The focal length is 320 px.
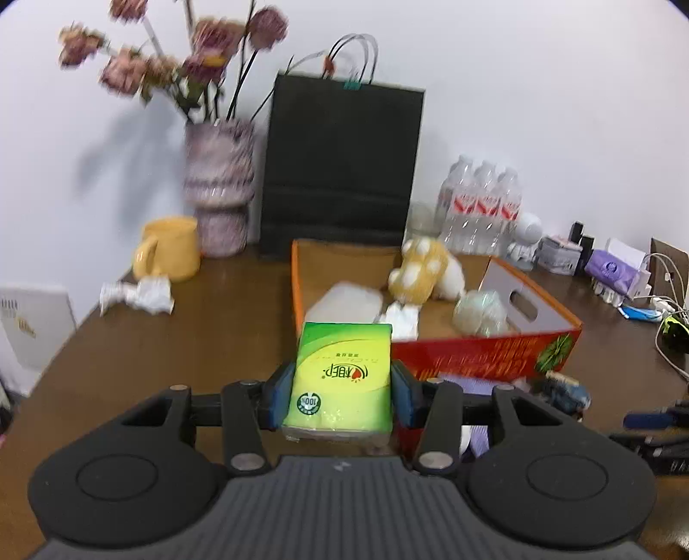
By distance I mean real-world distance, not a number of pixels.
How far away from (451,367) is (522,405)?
0.693 feet

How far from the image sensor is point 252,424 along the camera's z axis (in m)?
0.075

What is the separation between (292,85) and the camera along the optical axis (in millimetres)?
446

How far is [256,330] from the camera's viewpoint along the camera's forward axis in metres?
0.371

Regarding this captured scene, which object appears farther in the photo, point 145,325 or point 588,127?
point 588,127

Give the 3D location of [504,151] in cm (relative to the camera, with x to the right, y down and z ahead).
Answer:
(37.9, -32.3, 63.8)

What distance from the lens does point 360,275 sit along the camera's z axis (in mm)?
481

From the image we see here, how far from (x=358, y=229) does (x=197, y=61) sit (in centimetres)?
38.6

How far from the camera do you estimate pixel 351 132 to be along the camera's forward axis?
1.613ft

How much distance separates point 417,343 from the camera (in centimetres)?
26.0

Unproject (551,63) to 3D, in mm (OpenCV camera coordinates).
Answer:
(530, -572, 530)

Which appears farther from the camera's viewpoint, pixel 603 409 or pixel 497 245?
pixel 497 245

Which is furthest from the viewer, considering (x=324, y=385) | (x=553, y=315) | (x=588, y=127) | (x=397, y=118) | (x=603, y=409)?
(x=588, y=127)

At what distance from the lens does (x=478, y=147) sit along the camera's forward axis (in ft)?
2.067

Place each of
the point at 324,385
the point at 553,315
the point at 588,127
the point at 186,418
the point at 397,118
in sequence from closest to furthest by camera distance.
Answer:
the point at 186,418 < the point at 324,385 < the point at 553,315 < the point at 397,118 < the point at 588,127

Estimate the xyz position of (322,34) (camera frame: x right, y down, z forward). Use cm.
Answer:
(-3.9, -50.1, 48.6)

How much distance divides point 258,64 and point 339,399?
24.83 inches

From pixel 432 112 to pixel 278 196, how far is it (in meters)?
0.374

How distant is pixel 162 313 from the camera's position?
0.373 meters

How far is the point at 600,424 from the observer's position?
10.12 inches

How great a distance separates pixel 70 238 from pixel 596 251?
1.318 m

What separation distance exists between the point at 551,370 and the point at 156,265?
0.572 meters

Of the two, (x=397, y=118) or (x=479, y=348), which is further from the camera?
(x=397, y=118)
